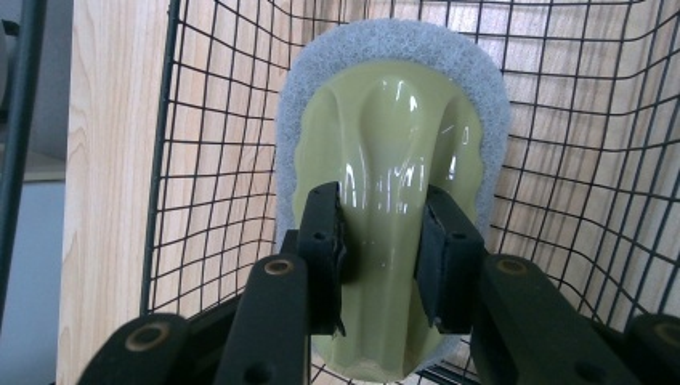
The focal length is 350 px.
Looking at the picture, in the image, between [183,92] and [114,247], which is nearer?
[183,92]

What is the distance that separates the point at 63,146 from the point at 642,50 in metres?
1.514

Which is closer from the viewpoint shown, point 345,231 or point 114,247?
point 345,231

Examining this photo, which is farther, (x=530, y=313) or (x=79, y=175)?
(x=79, y=175)

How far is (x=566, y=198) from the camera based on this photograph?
14.0 cm

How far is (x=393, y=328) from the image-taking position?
90 millimetres

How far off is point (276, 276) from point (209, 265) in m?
0.171

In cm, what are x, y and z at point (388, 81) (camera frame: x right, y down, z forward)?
(1.2, -2.8, 8.7)

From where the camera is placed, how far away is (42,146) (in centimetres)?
123.8

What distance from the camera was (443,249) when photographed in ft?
0.252

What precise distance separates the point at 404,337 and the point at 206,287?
0.172 metres

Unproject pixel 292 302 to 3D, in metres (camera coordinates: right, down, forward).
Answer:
(-0.008, 0.020, 0.062)

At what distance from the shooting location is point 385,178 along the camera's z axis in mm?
87

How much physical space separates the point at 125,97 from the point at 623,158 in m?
0.280

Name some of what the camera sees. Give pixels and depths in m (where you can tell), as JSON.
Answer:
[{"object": "basket mesh", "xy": [209, 161]}, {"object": "scrubber", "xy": [393, 121], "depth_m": 0.087}]

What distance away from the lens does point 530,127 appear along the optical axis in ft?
0.468

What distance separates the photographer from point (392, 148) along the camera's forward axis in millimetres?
87

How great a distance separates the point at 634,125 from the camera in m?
0.127
